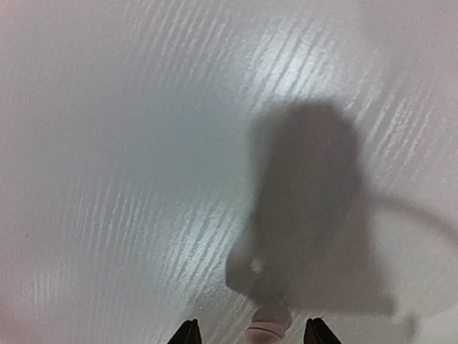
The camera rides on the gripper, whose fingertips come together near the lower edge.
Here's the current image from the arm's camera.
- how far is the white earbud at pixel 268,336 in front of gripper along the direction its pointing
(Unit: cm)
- About 0.7 cm
